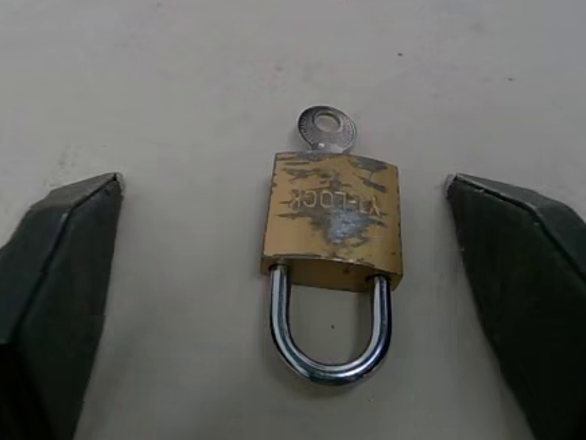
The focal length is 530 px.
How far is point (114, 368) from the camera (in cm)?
8.4
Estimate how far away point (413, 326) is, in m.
0.090
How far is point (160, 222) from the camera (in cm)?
10.1
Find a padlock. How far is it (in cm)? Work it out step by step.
Position in the image: (333, 217)
Opposite edges: (263, 245), (400, 245)
Apparent size = 400 − 263 = 137 px
Real size ≈ 2.3 cm
Distance from the camera = focal length × real size ÷ apparent size = 530 × 2.3 ÷ 137 = 8.9 cm
